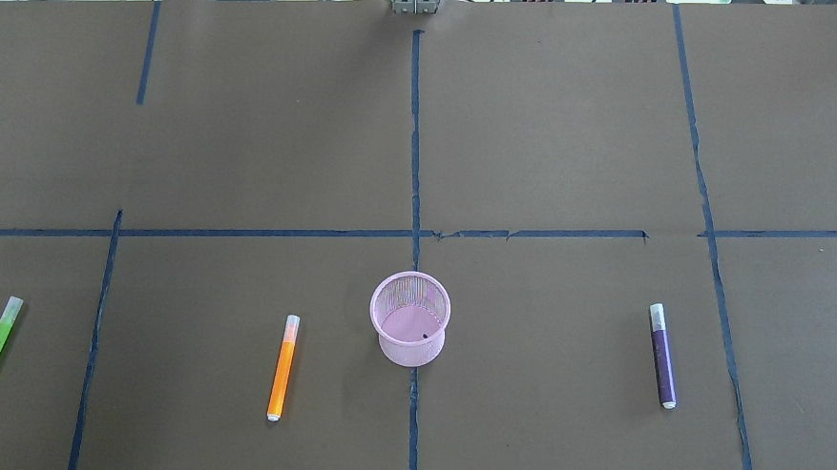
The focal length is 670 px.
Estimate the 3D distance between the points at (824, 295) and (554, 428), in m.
0.404
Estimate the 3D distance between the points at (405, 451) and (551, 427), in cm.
17.8
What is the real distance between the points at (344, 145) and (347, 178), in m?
0.052
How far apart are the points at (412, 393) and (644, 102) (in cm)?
55.0
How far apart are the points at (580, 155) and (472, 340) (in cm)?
31.7
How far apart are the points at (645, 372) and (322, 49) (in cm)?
66.5
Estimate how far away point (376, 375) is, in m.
0.825
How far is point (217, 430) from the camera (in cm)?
80.1
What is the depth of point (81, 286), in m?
0.863
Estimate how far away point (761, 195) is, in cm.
92.3
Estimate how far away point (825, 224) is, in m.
0.906
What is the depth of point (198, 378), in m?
0.823
